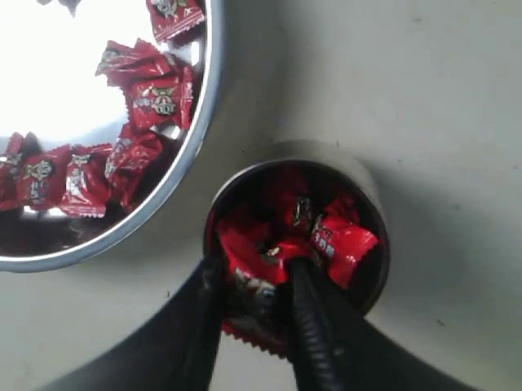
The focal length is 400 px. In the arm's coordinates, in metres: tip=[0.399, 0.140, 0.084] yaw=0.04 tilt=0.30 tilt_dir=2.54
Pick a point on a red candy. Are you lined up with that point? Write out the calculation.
Red candy: at (252, 321)
Going straight down, the gripper lands at: (257, 285)
Gap right in the picture ≈ 0.002 m
Gap up in the picture ≈ -0.003 m
Picture right, in the arm's axes = (cos(yaw), sin(yaw)) = (cos(0.04), sin(0.04)) = (0.999, 0.040)
Picture up, in the arm's axes = (-sin(yaw), cos(yaw)) = (-0.040, 0.999)
Move = gap right × picture right + gap up × picture up = 0.002 × (0.999, 0.040) + (-0.003) × (-0.040, 0.999) = (0.002, -0.003) m
Goal = tip + move = (0.399, 0.140) + (0.002, -0.003) = (0.401, 0.137) m
Distance to move = √(0.002² + (-0.003)²) = 0.004 m
Lined up (within 0.02 m)? 0.004 < 0.02, so yes
